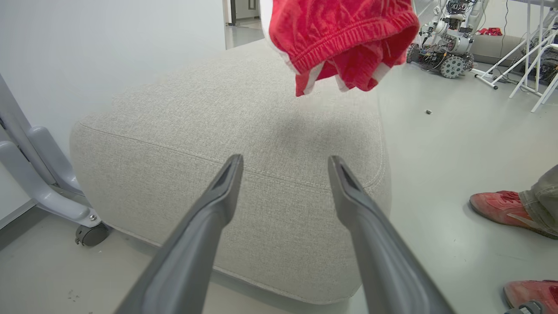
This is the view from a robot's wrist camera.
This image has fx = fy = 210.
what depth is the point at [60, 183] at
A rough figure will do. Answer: 0.53 metres
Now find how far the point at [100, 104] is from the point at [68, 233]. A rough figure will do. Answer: 0.38 metres
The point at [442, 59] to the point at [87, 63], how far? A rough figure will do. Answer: 2.65 metres
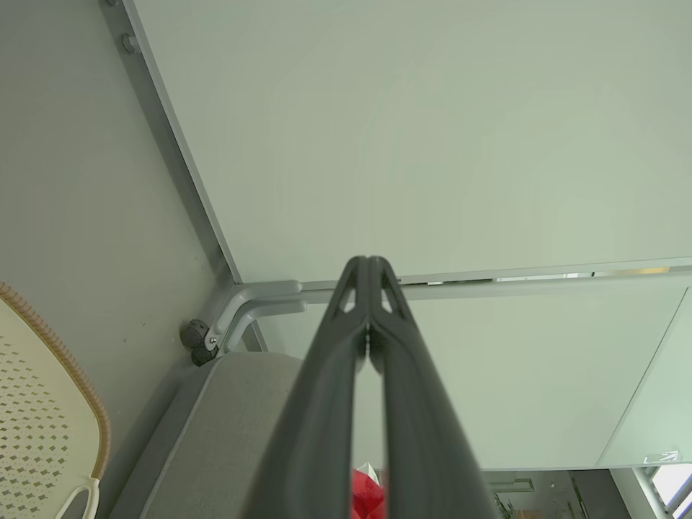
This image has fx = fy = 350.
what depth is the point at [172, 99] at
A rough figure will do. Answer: 0.68 metres
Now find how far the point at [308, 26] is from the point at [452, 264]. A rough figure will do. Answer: 0.59 metres
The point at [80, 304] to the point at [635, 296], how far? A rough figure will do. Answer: 1.19 metres
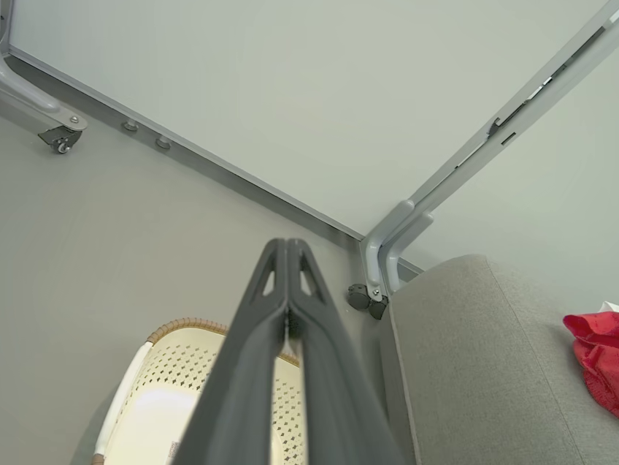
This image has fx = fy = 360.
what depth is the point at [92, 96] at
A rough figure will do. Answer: 0.74 metres
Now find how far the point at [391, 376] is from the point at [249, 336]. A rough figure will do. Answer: 0.69 metres
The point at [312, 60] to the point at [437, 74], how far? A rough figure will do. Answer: 0.25 metres
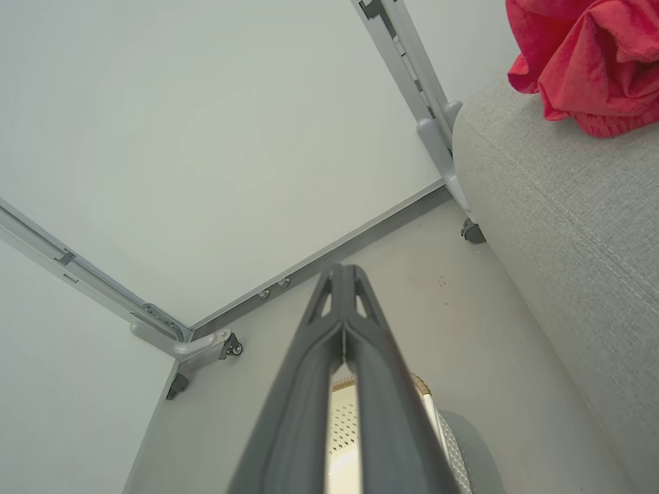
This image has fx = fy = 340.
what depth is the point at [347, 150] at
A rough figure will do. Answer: 0.79 metres
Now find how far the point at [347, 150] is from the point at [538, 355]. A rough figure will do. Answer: 0.56 metres
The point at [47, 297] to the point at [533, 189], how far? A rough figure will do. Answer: 1.00 metres
